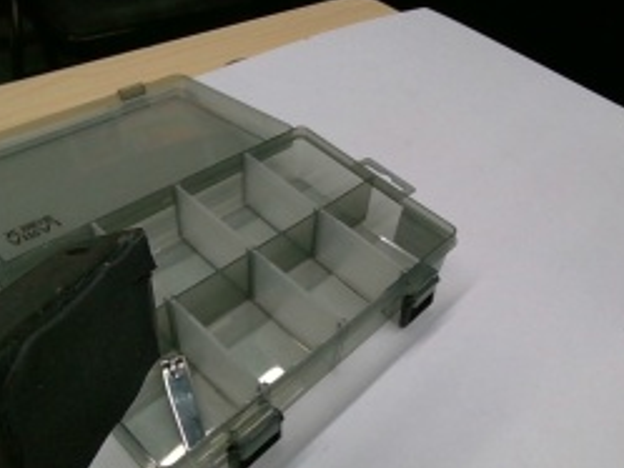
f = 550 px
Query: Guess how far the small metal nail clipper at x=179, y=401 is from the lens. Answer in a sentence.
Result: The camera sees the small metal nail clipper at x=179, y=401 at a depth of 10.2 inches.
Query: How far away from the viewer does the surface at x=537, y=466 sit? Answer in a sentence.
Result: The surface at x=537, y=466 lies at roughly 9.8 inches from the camera.
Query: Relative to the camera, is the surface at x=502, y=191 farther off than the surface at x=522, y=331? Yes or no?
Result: Yes.
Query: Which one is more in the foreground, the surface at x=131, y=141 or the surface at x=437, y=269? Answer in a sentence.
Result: Of the surface at x=131, y=141 and the surface at x=437, y=269, the camera is closer to the surface at x=437, y=269.
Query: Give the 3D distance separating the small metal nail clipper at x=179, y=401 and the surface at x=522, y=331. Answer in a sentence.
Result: The real-world distance between the small metal nail clipper at x=179, y=401 and the surface at x=522, y=331 is approximately 7.6 inches.
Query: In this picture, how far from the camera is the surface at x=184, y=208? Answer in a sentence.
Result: In camera coordinates, the surface at x=184, y=208 has a depth of 12.4 inches.
